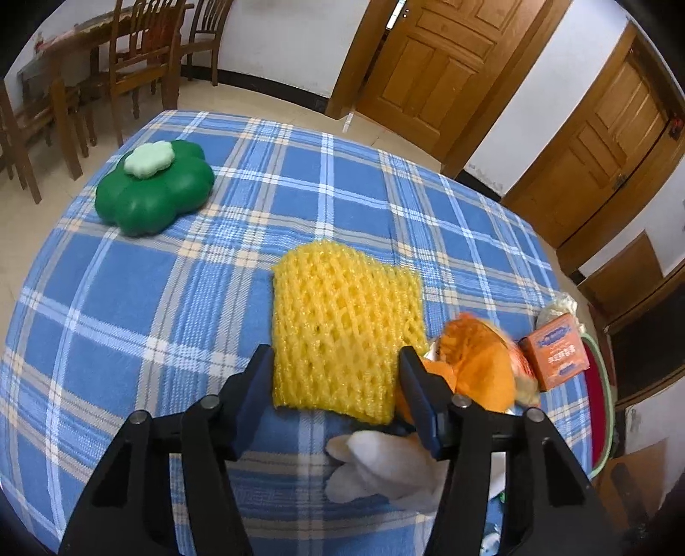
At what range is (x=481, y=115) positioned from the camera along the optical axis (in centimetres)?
118.9

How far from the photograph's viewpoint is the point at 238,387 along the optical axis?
0.081 m

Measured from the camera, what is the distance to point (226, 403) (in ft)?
0.240

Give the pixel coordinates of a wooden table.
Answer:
(72, 38)

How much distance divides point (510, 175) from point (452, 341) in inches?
70.03

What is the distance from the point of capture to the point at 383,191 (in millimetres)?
238

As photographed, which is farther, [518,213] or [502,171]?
[518,213]

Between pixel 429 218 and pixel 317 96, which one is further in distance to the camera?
pixel 317 96

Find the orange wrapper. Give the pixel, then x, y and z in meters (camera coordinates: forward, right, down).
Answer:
[475,359], at (0.112, 0.066, 0.037)

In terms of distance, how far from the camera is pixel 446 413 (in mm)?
72

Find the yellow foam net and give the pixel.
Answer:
(342, 329)

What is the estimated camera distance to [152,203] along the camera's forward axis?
12.9 centimetres

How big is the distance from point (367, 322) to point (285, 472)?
85 millimetres

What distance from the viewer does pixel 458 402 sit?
7.4 centimetres

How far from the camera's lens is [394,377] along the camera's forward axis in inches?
4.42

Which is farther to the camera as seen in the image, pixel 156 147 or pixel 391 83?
pixel 391 83

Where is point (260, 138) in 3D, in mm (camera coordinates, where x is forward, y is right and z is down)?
(230, -80, -147)

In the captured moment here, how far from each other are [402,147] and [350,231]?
1716 mm

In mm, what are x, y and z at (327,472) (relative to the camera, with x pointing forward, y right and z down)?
(106, -6, 94)

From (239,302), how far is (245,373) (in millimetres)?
59

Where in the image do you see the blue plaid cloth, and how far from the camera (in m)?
[171, 299], 0.127 m
